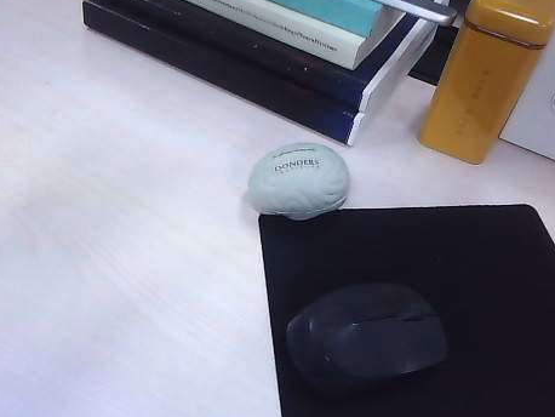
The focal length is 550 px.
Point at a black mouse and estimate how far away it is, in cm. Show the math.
Position in the image: (364, 336)
Opposite edges: (291, 357), (435, 313)
Span in the image = sqrt((435 - 291)^2 + (357 - 313)^2) = 151 px
Real span: about 9.6 cm
Depth = focal length * real span / span in the image = 550 * 9.6 / 151 = 35.0 cm
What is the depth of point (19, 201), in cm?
40.2
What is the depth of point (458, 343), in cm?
35.8
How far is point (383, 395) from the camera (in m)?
0.33
